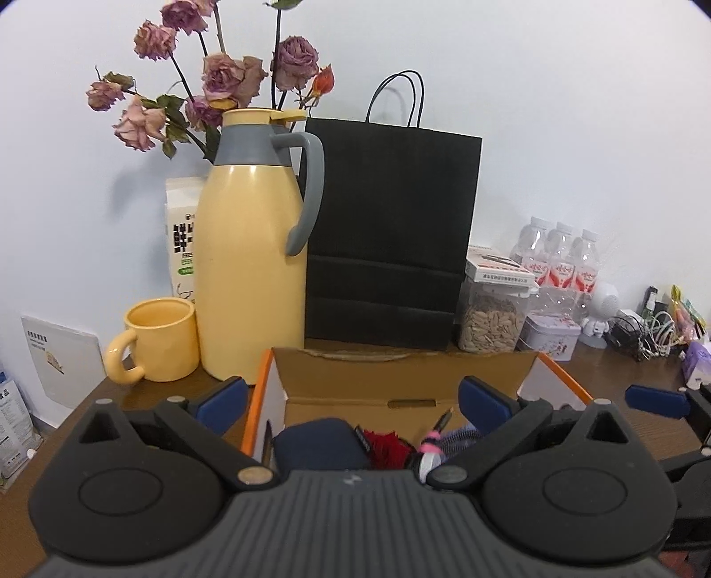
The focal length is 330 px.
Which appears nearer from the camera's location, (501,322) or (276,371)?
(276,371)

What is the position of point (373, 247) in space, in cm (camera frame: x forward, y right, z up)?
(47.4, 2.8, 7.1)

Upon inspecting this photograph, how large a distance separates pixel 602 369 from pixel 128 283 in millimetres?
987

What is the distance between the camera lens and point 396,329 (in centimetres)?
50.4

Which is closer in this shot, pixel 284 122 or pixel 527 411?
pixel 527 411

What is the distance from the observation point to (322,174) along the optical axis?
0.996 ft

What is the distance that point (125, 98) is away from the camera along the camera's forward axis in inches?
19.09

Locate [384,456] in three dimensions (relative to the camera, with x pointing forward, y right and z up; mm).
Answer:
(254, 26, -133)

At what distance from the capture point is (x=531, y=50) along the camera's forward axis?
1.416 feet

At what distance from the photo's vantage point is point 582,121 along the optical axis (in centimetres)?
47.3

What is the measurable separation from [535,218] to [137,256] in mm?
800

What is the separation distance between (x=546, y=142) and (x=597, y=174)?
14.0 cm

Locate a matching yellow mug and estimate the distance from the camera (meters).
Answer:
(158, 340), 0.334 meters

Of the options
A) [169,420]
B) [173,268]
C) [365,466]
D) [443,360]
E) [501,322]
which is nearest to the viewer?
[169,420]

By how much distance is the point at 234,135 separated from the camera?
0.308 metres

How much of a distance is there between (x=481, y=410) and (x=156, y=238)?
26.61 inches

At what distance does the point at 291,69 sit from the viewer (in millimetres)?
322

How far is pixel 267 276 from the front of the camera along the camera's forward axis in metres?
0.342

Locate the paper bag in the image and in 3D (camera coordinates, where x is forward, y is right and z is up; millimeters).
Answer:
(391, 236), at (466, 54, 86)
